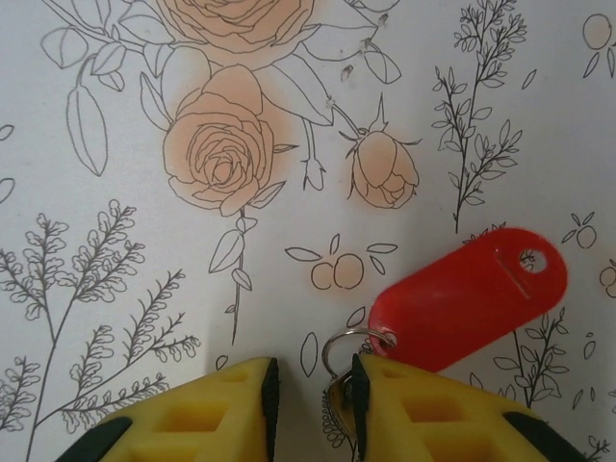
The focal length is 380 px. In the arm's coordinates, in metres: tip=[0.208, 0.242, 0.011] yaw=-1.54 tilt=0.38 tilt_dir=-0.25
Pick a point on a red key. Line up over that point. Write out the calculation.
Red key: at (467, 299)
Going straight down, the gripper lands at: (314, 371)
Offset right in the image ≈ 0.038 m
Offset up in the image ≈ 0.017 m
Image right, in the arm's axes = (cos(yaw), sin(yaw)) = (cos(-1.54), sin(-1.54)) = (0.031, -1.000)
Image up, in the arm's axes = (-sin(yaw), cos(yaw)) = (1.000, 0.031)
Move = offset right × image right + offset up × image up = 0.038 × (0.031, -1.000) + 0.017 × (1.000, 0.031) = (0.018, -0.037) m
New position = tip + move = (0.208, 0.242) + (0.018, -0.037) = (0.226, 0.205) m
Length of the move = √(0.018² + (-0.037)²) = 0.041 m
Lined up before the move (within 0.02 m)? 0.041 ≥ 0.02, so no
